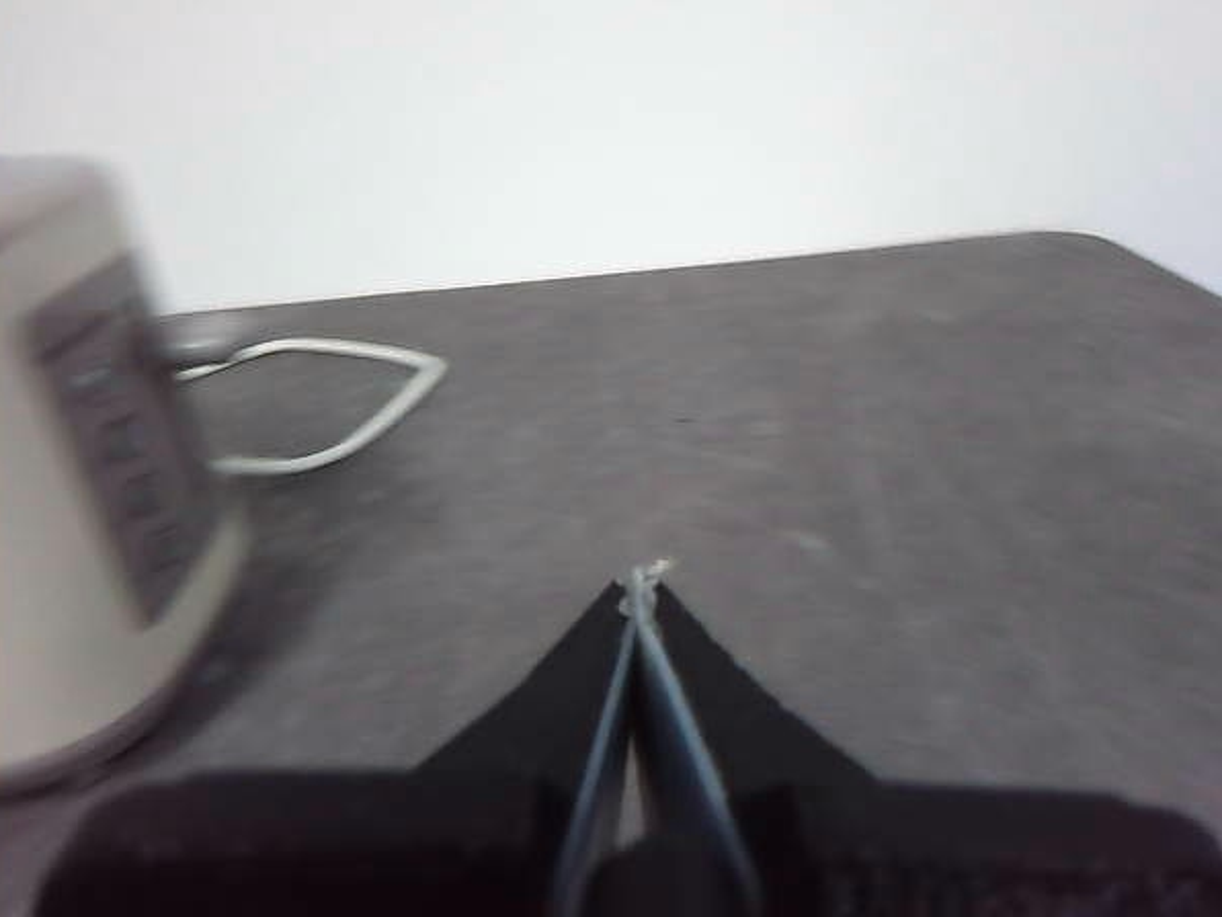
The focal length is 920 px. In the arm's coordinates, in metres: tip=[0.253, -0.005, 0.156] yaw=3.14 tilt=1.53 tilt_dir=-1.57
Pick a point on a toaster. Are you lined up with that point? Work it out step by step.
Toaster: pixel (83, 464)
Going straight down, the gripper lands: below the picture
Error right in the picture: about -0.170 m
Error up in the picture: about 0.136 m
Picture right, in the arm's axes = (cos(yaw), sin(yaw)) = (cos(3.14), sin(3.14)) = (-1.000, 0.002)
Picture up, in the arm's axes = (-sin(yaw), cos(yaw)) = (-0.002, -1.000)
Move = error right * picture right + error up * picture up = -0.170 * (-1.000, 0.002) + 0.136 * (-0.002, -1.000) = (0.170, -0.136) m
Target = tip + move = (0.253, -0.005) + (0.170, -0.136) = (0.423, -0.141) m
Length of the move = sqrt(0.170^2 + (-0.136)^2) = 0.218 m
Lined up (within 0.02 m)? 0.218 >= 0.02, so no
